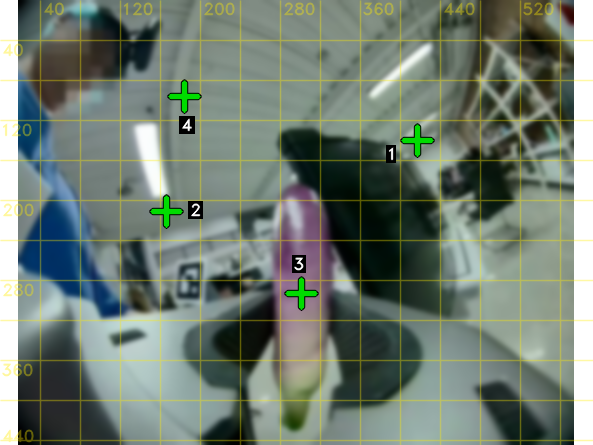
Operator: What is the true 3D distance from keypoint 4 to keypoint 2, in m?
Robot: 2.42 m
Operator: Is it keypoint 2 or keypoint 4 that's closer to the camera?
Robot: Keypoint 4
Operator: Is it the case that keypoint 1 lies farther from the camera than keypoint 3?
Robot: Yes
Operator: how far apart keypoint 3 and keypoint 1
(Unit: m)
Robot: 6.27 m
